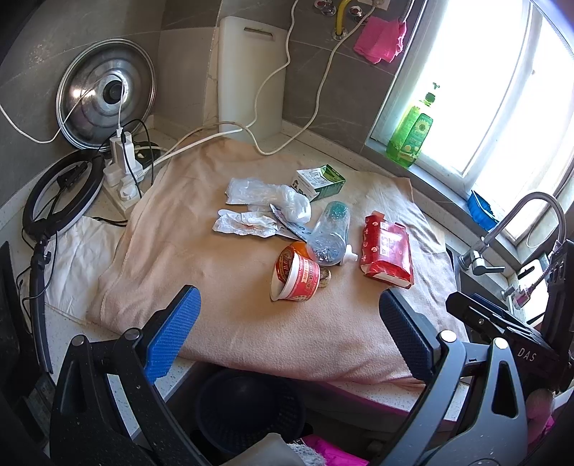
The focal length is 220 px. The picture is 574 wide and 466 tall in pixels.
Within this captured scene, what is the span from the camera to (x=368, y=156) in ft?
2.054

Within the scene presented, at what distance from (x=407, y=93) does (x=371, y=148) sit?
0.238m

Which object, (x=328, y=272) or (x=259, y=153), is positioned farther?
(x=259, y=153)

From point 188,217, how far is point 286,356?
0.860 ft

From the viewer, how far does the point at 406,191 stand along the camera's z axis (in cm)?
58.4

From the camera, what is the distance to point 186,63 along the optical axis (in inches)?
15.39

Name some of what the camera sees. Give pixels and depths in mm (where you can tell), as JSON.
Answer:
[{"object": "dark bin", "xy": [248, 409]}, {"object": "red wrapper pack", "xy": [387, 247], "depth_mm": 354}, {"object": "beige towel", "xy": [201, 251], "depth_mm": 310}, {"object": "red-and-white cup", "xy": [298, 276], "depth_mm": 259}, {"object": "clear plastic bottle", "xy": [330, 233]}, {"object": "green carton", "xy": [319, 183], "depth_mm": 452}]

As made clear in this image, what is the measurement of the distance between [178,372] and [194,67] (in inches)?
23.31

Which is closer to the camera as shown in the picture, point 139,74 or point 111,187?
point 111,187

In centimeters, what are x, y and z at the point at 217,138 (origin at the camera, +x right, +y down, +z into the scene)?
(-16.8, -21.2, 48.0)

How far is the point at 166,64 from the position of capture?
1.349ft

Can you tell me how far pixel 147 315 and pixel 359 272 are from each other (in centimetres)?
31.9

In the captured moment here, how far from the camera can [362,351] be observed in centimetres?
25.1

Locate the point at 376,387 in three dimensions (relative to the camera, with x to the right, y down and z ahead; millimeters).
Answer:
(128, 233, 240)

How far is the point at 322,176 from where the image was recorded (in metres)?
0.480

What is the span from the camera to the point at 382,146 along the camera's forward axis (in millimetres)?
659

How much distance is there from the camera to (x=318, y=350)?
0.816 feet

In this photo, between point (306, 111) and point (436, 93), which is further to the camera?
point (306, 111)
